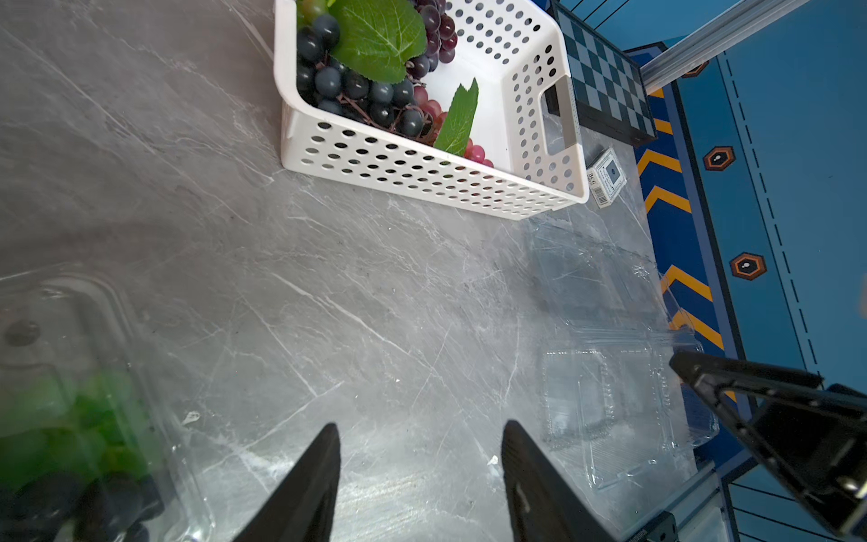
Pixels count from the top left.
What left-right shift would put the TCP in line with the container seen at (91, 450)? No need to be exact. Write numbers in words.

seventeen centimetres to the left

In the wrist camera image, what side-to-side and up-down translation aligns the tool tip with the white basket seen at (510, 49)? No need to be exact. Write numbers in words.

eleven centimetres to the right, fourteen centimetres up

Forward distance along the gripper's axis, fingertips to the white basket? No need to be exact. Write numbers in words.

thirty-eight centimetres

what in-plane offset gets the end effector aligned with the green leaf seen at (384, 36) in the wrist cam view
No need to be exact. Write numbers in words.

three centimetres to the left, thirteen centimetres up

